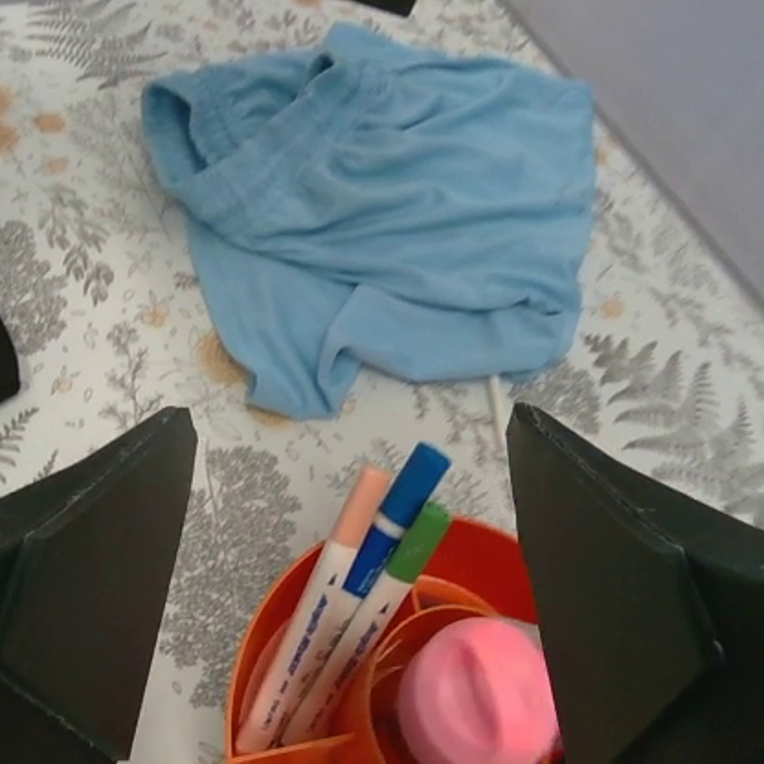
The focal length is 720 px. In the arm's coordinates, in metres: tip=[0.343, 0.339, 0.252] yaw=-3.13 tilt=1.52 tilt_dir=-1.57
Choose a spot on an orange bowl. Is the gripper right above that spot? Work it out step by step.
Orange bowl: pixel (476, 548)
Spot straight below the gripper: (289, 626)
Gap right in the image ≈ 0.075 m
Gap up in the image ≈ 0.033 m
Image right, in the arm's axes = (cos(yaw), sin(yaw)) = (cos(-3.13), sin(-3.13)) = (-1.000, -0.012)
Image up, in the arm's axes = (-sin(yaw), cos(yaw)) = (0.012, -1.000)
Move = gap right × image right + gap up × image up = 0.075 × (-1.000, -0.012) + 0.033 × (0.012, -1.000) = (-0.075, -0.034) m
Target = tip + move = (0.343, 0.339) + (-0.075, -0.034) = (0.268, 0.305) m
Length of the move = √((-0.075)² + (-0.034)²) = 0.082 m
Lined up (within 0.02 m)? 0.082 ≥ 0.02, so no
